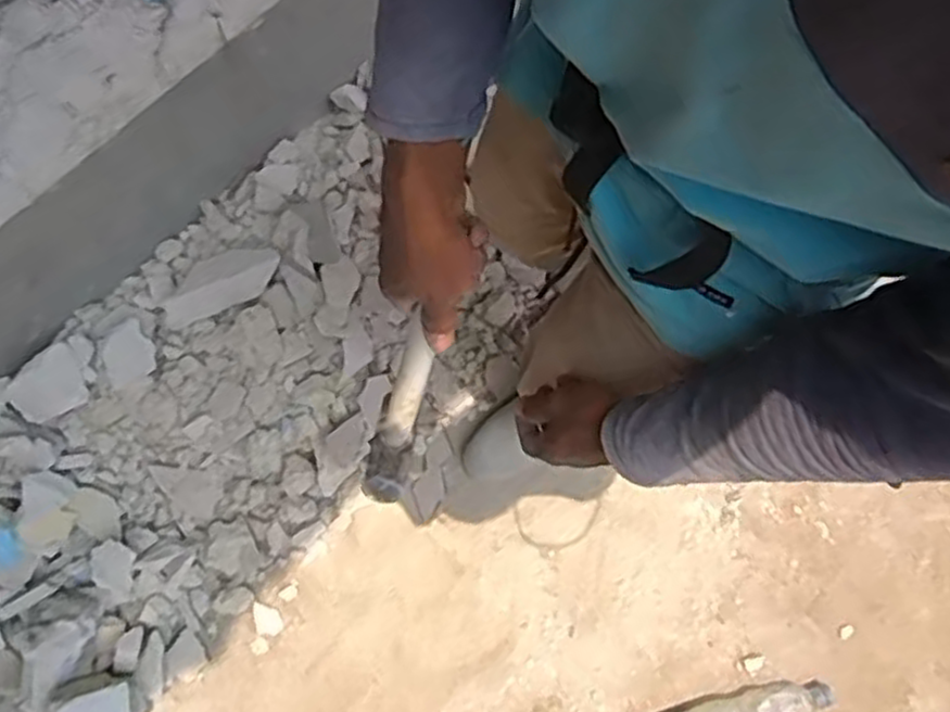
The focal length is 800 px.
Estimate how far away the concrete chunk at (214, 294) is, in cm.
125.6
